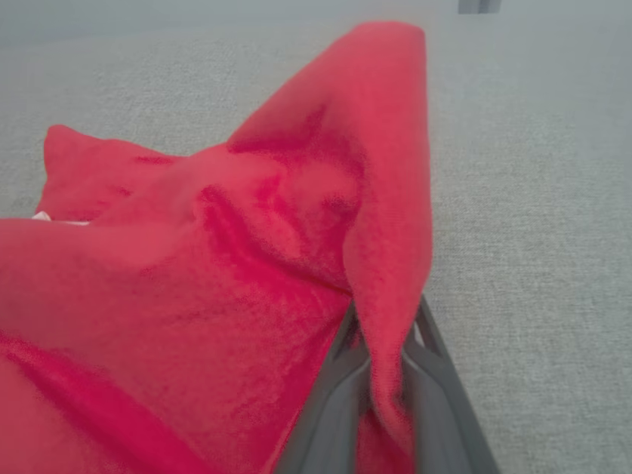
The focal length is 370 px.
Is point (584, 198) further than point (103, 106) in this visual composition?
No

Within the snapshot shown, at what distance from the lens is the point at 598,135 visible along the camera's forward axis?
19.3cm

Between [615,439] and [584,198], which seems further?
[584,198]

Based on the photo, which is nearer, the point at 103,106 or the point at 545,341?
the point at 545,341

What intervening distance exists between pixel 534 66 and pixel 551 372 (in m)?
0.218

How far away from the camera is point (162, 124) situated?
24.8cm

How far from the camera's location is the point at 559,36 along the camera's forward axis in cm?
27.3

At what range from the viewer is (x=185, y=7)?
663mm

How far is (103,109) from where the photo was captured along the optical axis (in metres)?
0.273

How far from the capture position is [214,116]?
0.246 metres

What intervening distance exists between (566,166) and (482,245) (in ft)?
0.244

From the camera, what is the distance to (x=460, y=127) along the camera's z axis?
0.685 feet

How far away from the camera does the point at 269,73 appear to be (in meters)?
0.274

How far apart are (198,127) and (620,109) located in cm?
25.6

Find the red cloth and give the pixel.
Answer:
(201, 283)

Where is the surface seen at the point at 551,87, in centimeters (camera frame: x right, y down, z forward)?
(15.1, -9.8, 22.7)

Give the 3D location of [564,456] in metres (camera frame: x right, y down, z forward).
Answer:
(0.081, 0.073, 0.106)

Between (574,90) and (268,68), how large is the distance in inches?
8.12
